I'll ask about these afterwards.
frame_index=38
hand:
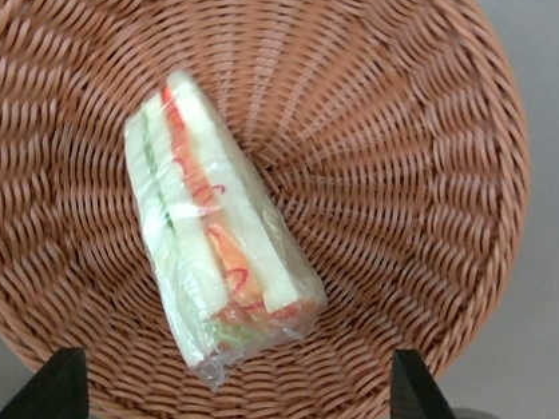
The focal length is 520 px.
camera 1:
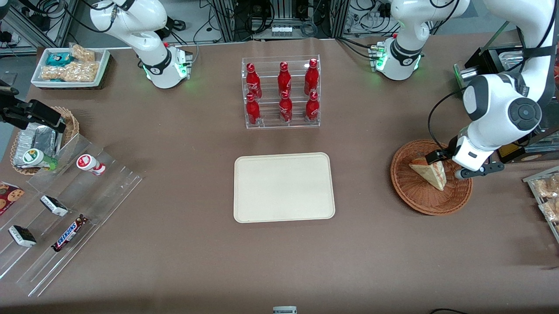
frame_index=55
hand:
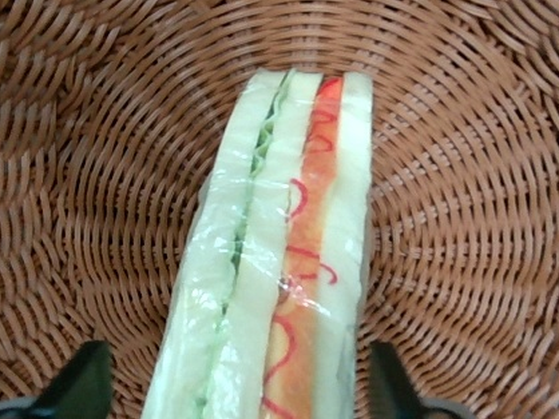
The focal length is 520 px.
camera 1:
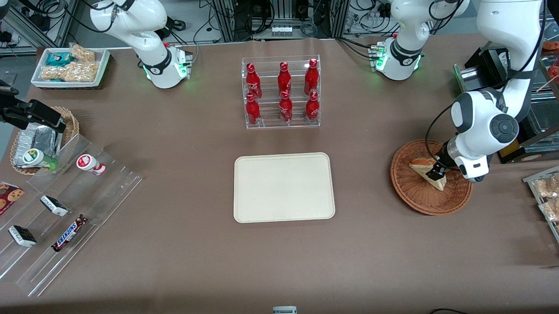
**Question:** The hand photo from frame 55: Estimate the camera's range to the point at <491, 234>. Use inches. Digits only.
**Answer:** 9

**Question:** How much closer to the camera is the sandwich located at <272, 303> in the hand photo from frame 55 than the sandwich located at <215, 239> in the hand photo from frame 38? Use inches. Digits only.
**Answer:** 3

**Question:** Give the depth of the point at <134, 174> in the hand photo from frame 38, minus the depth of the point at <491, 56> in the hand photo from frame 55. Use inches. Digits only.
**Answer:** 2

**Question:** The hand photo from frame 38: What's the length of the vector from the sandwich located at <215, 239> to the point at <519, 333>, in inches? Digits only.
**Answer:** 9

